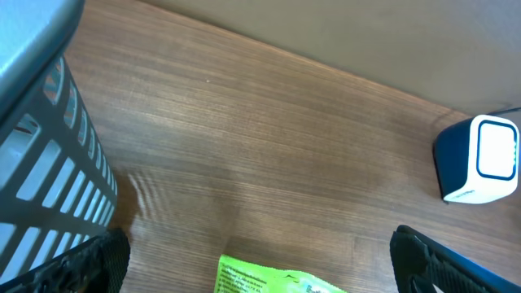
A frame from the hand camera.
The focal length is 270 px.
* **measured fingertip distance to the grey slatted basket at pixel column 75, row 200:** 14.2 cm
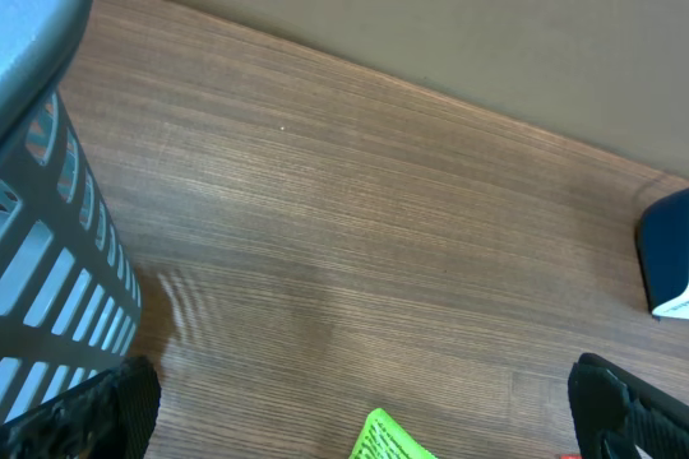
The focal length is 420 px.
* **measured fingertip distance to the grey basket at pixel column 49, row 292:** 13.1 cm
